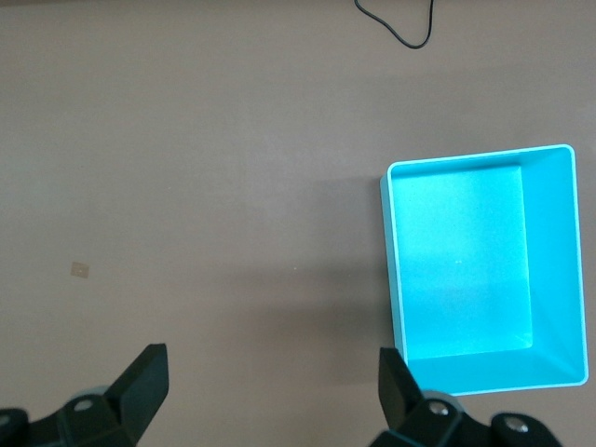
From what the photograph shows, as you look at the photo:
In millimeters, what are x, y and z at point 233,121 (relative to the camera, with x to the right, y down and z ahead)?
(-106, -163, 569)

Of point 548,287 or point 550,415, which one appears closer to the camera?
point 548,287

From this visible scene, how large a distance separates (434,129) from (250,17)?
0.337 m

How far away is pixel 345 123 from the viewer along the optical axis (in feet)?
1.852

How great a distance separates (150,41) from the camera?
56.6 centimetres

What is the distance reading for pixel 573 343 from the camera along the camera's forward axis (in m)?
0.486

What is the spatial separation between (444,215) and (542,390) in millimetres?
327

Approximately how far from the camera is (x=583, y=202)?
0.560 m

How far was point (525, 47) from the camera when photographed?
1.811 ft

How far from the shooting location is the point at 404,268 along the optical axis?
1.875 feet

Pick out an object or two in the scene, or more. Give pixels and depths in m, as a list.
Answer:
- bin (549, 270): 0.516 m

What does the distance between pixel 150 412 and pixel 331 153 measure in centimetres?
48.2

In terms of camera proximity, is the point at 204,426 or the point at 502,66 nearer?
the point at 502,66

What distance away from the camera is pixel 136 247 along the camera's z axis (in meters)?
0.582

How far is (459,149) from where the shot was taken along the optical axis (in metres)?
0.562

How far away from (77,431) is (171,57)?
1.928 feet

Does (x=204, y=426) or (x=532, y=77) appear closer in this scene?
(x=532, y=77)

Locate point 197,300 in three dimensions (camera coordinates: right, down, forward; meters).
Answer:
(-0.166, 0.122, 0.584)
